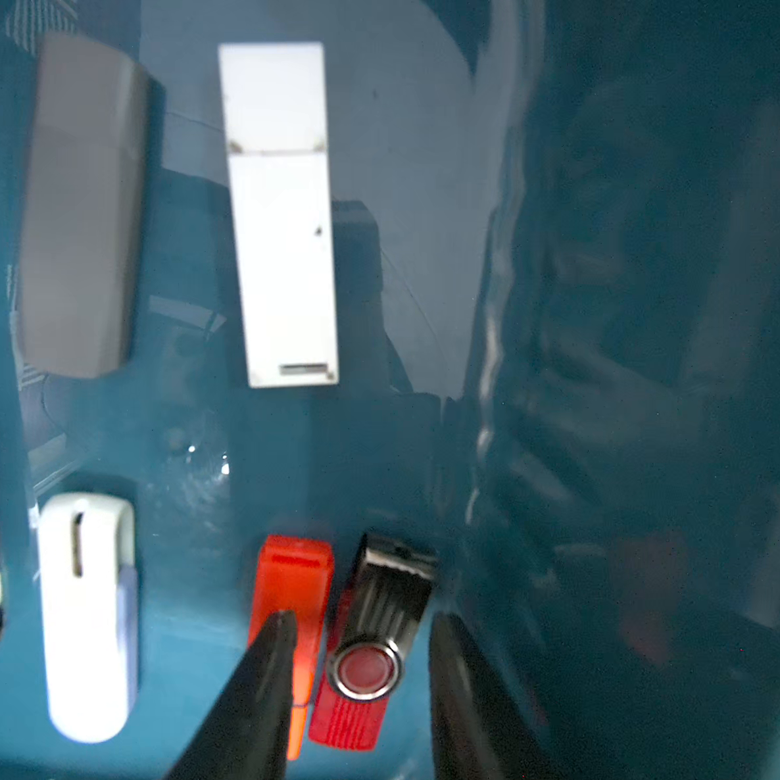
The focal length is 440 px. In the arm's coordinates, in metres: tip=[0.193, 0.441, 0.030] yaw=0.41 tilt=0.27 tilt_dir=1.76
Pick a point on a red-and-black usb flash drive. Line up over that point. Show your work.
Red-and-black usb flash drive: pixel (358, 683)
Where the gripper would land: (367, 644)
Offset right in the picture ~ -0.002 m
Offset up in the picture ~ -0.008 m
Picture right, in the arm's axes = (cos(yaw), sin(yaw)) = (cos(0.41), sin(0.41)) = (0.917, 0.399)
Picture up, in the arm's axes = (-sin(yaw), cos(yaw)) = (-0.399, 0.917)
Move = offset right * picture right + offset up * picture up = -0.002 * (0.917, 0.399) + (-0.008) * (-0.399, 0.917) = (0.001, -0.008) m
Goal = tip + move = (0.193, 0.441) + (0.001, -0.008) = (0.194, 0.433) m
Length of the move = sqrt(0.001**2 + (-0.008)**2) = 0.008 m
Lined up before moving (within 0.02 m)? 0.008 < 0.02, so yes
